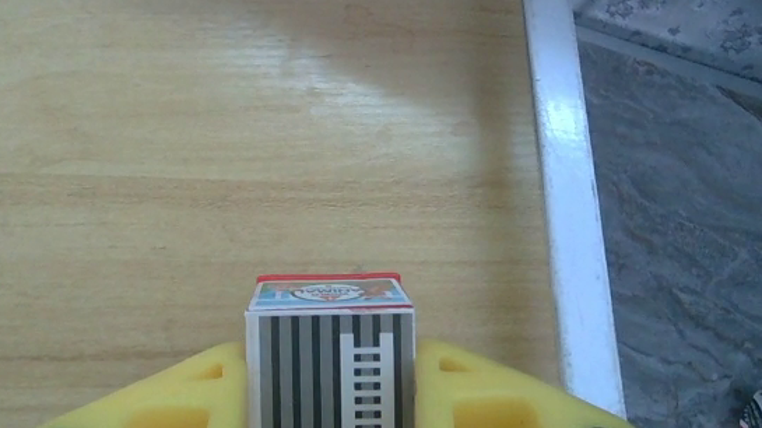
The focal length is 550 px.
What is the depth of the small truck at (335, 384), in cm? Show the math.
Physical size ≈ 2.4 cm
Edges: (247, 386), (414, 383)
Apparent size = √((414 − 247)² + (386 − 383)²) = 167 px
Distance from the camera = focal length × physical size / apparent size = 550 × 2.4 / 167 = 7.9 cm
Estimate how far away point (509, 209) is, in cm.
14.6
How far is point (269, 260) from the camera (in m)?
0.141
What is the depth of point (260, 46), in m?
0.161
